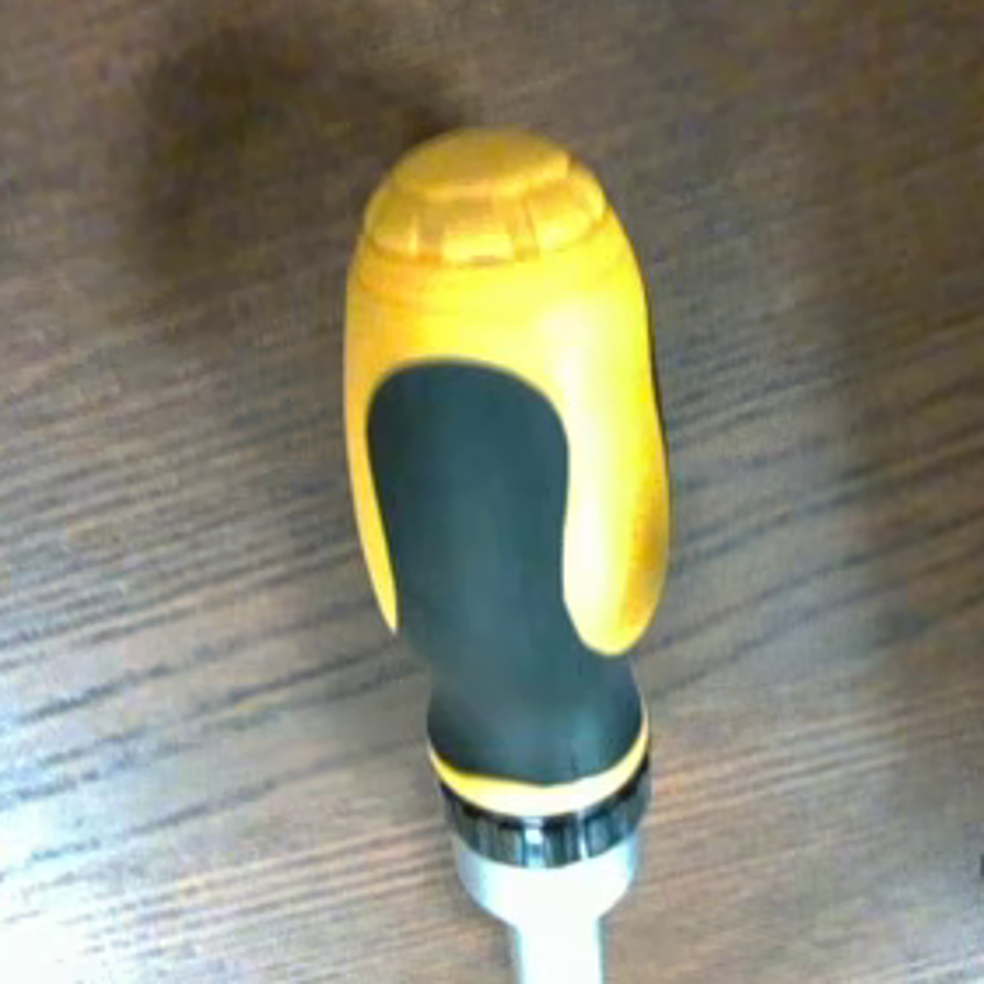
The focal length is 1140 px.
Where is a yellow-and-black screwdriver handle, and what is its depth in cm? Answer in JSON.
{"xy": [502, 411], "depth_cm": 9.5}
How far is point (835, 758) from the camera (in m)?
0.149
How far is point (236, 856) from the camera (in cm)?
14.8
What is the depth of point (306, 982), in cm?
15.7
